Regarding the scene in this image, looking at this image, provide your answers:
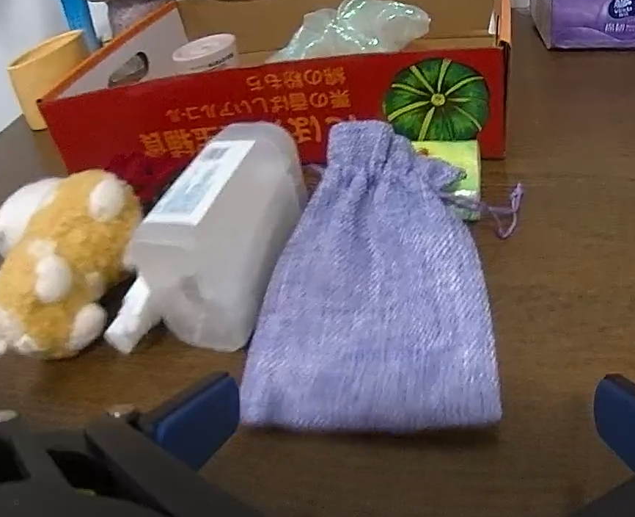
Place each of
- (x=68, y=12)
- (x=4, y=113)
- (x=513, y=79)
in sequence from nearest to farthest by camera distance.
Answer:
(x=513, y=79), (x=68, y=12), (x=4, y=113)

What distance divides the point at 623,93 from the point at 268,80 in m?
0.255

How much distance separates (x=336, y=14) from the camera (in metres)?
0.423

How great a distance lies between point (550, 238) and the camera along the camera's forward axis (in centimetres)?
24.3

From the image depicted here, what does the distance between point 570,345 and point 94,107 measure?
1.066 ft

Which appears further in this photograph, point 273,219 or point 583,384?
point 273,219

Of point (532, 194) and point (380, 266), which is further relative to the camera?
point (532, 194)

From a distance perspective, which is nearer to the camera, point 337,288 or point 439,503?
point 439,503

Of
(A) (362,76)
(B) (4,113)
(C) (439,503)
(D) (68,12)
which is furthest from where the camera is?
(B) (4,113)

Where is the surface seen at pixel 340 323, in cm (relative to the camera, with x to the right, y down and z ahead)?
(0.9, 2.5, 21.2)

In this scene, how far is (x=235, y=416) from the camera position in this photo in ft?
0.426

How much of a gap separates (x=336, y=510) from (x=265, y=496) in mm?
26

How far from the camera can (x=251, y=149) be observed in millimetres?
228

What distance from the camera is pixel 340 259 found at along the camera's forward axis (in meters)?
0.219

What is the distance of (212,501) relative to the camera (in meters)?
0.067

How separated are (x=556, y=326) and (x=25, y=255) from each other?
237 mm

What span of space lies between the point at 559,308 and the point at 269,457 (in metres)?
0.131

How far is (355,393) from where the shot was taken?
0.191 m

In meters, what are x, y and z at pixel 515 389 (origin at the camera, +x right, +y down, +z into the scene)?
(0.072, 0.049, 0.187)

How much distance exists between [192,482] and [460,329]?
5.31 inches

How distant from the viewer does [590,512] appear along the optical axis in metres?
0.057

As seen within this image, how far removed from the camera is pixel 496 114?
28.1 centimetres

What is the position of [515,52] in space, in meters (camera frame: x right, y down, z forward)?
(0.167, -0.180, 0.426)
